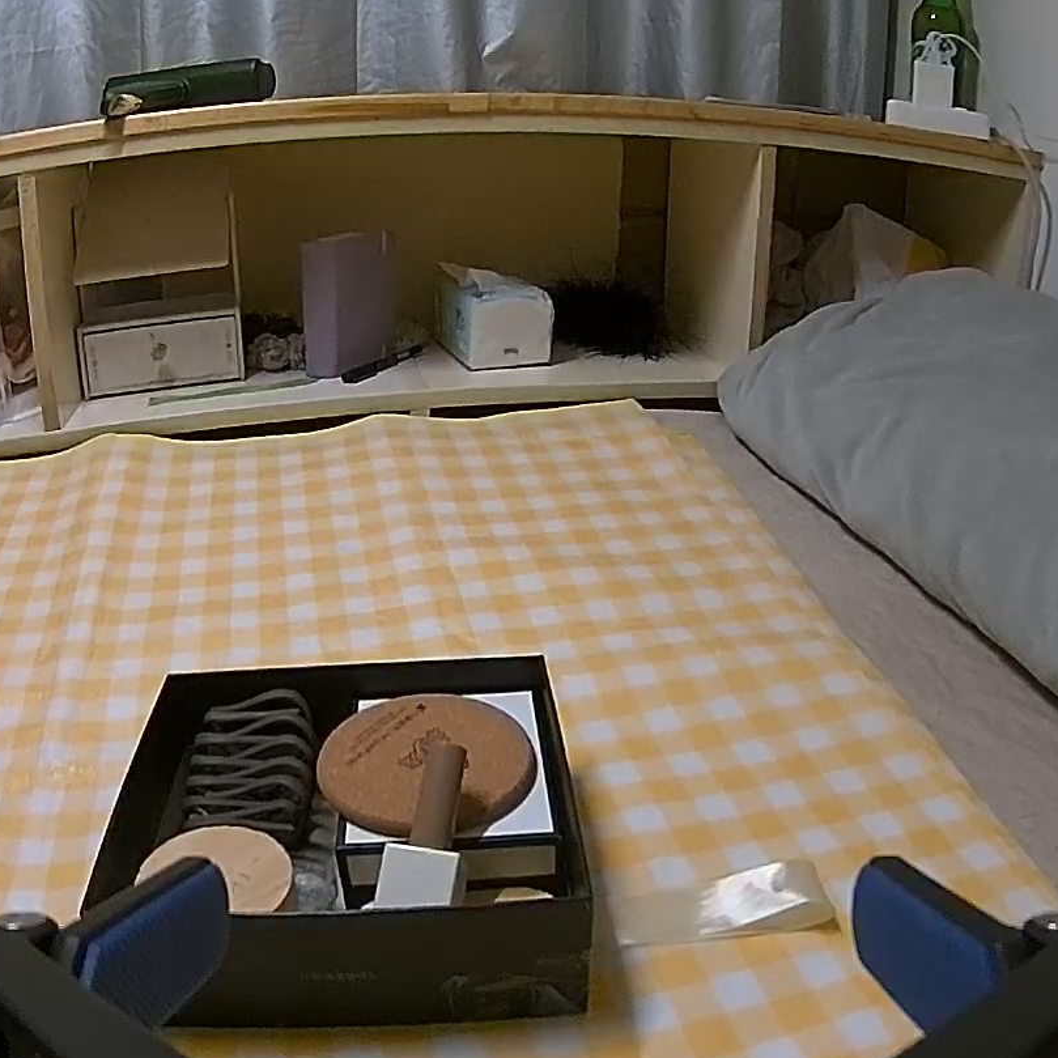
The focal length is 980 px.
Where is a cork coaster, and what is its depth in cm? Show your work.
Pixel: (370, 764)
Edge pixels: (319, 776), (535, 754)
Apparent size = √((535 - 319)² + (776 - 754)²) = 217 px
Physical size ≈ 9.7 cm
Depth = focal length · physical size / apparent size = 980 · 9.7 / 217 = 43.8 cm
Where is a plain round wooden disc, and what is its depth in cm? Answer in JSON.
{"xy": [254, 863], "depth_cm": 38.1}
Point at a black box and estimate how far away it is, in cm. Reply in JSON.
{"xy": [509, 959], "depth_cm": 35.2}
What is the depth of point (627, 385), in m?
0.95
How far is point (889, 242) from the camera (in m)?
1.04
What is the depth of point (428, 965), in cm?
35.0
